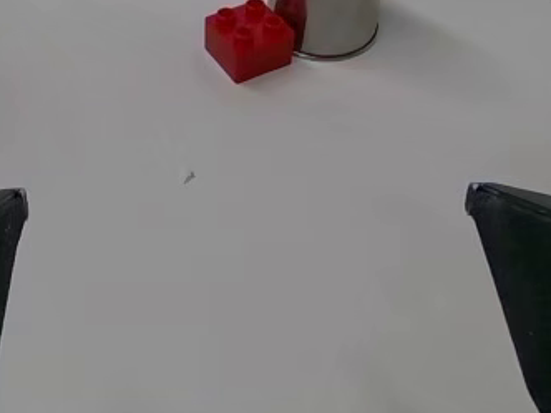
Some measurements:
What is the distance between the camera and pixel (331,90) (inches)?
11.7 inches from the camera.

At what distance from the camera does pixel (206,2) appear (inches)?
Roughly 13.0 inches from the viewpoint.

Depth reading at pixel (521,0) (inches)?
It's about 13.8 inches away.

what is distance of pixel (4,262) to the camera
Use inches.
The depth is 3.5 inches.

Distance between pixel (521,0) and pixel (206,2) please
Use inches.
6.4 inches or so.

Work out how far pixel (253,110) is from the camera's viewpoint. Use inches.
Around 11.3 inches.

